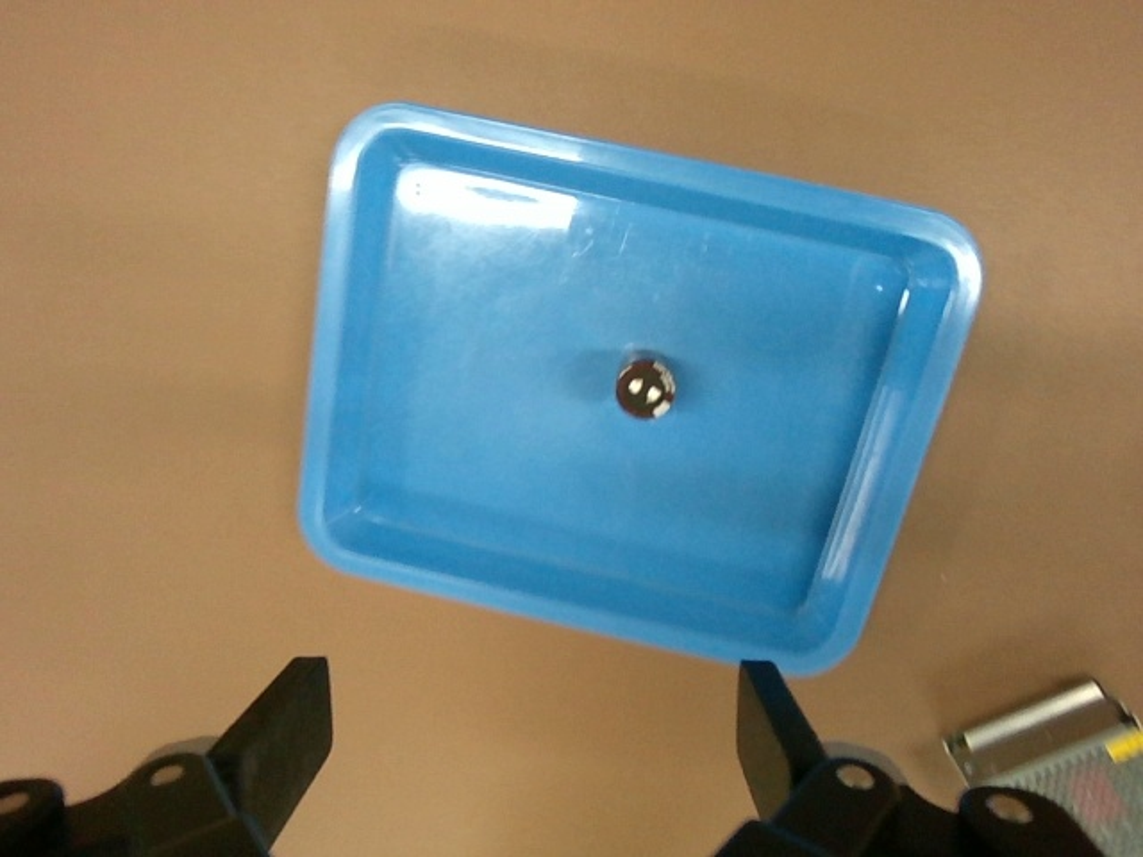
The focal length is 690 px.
For a 400 millimetres opening, is the blue tray near (506, 263) narrow enough? Format: JSON Answer: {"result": true}
